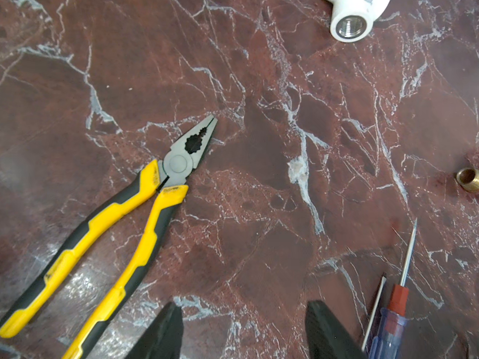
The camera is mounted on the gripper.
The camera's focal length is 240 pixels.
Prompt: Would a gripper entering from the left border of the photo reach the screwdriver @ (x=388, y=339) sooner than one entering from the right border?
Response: no

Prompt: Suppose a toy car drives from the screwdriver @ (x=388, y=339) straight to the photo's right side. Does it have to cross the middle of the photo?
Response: no

